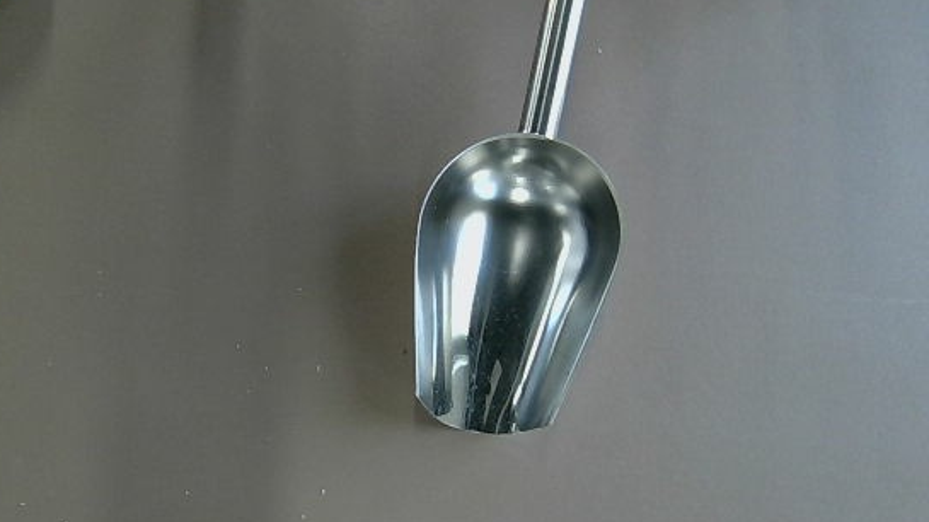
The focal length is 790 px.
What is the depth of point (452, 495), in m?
0.40
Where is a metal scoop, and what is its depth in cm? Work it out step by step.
Location: (517, 227)
Endpoints: (435, 180), (610, 188)
Size in pixels = sqrt((610 - 435)^2 + (188 - 180)^2) = 175 px
Physical size: about 8.1 cm
Distance from the camera = focal length * physical size / size in pixels = 790 * 8.1 / 175 = 36.6 cm
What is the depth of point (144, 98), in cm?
41.9
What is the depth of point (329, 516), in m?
0.40
